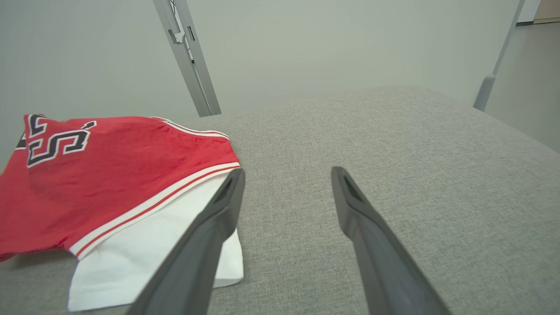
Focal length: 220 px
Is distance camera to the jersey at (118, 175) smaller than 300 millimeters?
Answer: yes
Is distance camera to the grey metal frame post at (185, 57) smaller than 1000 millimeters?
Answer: yes
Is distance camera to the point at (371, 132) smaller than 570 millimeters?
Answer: yes
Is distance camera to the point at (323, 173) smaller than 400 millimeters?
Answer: yes
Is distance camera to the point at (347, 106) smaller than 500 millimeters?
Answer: yes
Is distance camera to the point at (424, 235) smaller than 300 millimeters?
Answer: yes
